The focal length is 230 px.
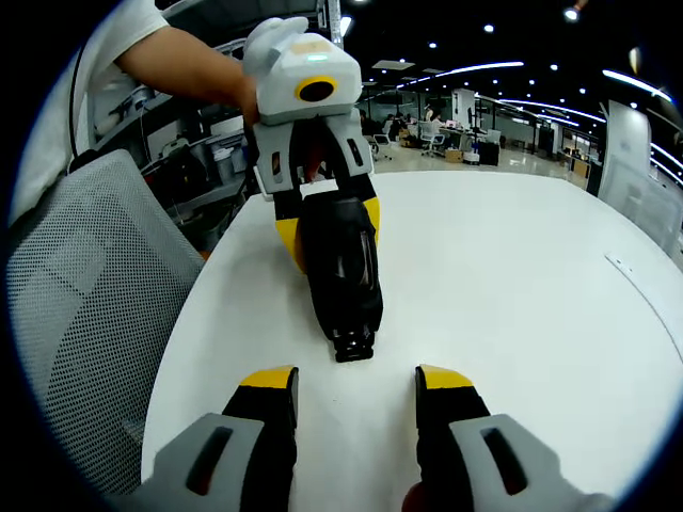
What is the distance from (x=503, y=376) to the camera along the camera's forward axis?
109mm

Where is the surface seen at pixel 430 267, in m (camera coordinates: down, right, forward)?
(0.005, 0.077, 0.209)

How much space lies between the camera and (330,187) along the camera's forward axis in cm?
46.1

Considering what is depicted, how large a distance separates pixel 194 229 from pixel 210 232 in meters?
0.177

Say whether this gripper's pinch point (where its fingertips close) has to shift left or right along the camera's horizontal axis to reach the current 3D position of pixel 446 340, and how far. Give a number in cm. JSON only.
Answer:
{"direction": "right", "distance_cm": 6.3}

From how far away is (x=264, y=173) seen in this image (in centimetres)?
16.2

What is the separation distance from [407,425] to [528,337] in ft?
0.376

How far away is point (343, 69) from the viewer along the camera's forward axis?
0.108 meters

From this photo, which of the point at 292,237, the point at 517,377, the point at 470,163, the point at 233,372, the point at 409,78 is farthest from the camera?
the point at 409,78

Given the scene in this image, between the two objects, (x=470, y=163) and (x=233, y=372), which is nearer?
(x=233, y=372)

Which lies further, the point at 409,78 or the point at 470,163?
the point at 409,78

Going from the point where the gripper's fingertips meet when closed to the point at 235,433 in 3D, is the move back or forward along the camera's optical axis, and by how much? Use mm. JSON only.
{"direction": "back", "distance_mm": 77}

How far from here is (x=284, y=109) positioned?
0.422 ft

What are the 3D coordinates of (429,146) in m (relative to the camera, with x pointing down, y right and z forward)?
(-2.355, 1.619, 4.003)

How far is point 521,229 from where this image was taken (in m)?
0.258

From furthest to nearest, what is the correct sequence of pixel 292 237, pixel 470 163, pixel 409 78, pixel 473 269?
pixel 409 78, pixel 470 163, pixel 473 269, pixel 292 237

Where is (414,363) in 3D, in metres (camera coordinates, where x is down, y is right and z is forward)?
(0.065, 0.041, 0.131)

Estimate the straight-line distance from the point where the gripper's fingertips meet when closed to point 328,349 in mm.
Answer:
28

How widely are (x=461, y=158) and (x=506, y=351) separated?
449.7cm

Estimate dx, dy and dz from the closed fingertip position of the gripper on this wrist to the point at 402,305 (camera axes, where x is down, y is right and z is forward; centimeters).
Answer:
(-2.7, 3.7, 4.8)

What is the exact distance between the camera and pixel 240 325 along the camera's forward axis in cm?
16.7

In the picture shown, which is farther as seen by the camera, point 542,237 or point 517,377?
point 542,237

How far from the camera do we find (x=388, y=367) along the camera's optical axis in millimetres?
131

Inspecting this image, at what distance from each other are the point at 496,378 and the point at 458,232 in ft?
0.635

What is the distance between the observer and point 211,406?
106mm

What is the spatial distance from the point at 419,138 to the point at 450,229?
16.142ft

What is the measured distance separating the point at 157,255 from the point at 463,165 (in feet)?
14.267
